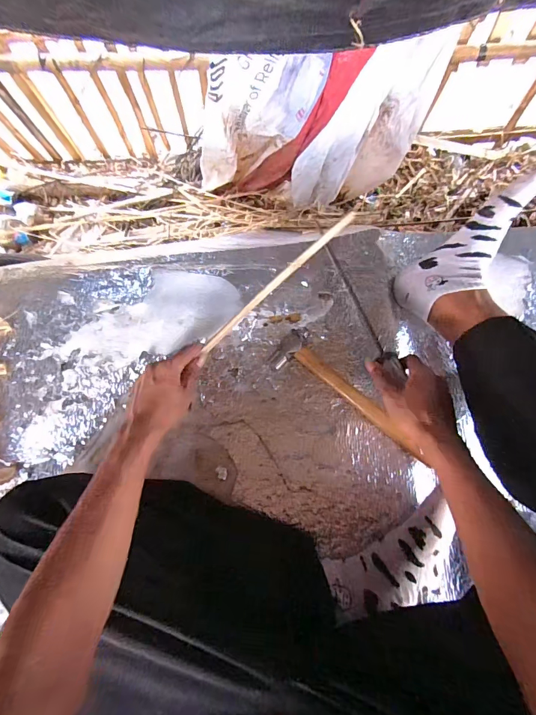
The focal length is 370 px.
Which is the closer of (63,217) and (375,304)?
(375,304)

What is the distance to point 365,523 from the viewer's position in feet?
1.624

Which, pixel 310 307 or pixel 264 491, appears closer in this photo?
pixel 264 491

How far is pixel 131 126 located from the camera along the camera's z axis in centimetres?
116.3

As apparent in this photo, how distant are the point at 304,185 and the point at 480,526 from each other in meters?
0.980

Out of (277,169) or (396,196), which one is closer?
(277,169)

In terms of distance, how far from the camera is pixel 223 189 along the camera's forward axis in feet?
3.886

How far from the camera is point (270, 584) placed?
464 mm

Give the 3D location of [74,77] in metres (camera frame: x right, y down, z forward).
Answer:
(-0.516, -0.749, 0.979)

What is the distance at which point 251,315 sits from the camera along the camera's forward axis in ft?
1.786

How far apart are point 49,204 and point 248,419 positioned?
116.0 cm

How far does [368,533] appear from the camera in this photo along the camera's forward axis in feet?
1.614

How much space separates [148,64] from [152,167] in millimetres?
398

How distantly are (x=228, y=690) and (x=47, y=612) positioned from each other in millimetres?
193

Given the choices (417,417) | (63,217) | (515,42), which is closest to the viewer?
(417,417)

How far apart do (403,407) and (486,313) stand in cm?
17.6

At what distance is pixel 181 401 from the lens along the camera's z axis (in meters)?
0.456

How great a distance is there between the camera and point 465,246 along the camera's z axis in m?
0.499

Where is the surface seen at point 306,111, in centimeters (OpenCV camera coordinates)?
(8.9, -56.2, 83.7)

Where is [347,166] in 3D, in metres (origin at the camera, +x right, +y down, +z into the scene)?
(0.219, -0.529, 1.014)

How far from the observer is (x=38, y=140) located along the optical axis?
1174 millimetres

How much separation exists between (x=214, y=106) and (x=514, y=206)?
69.9cm

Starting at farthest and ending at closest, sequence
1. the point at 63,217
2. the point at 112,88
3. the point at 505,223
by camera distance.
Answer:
the point at 63,217
the point at 112,88
the point at 505,223
